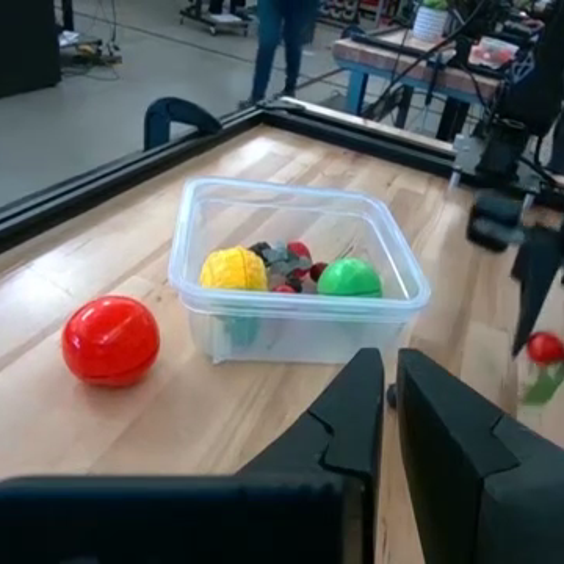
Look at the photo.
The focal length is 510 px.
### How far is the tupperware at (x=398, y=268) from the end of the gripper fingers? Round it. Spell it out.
Ten inches

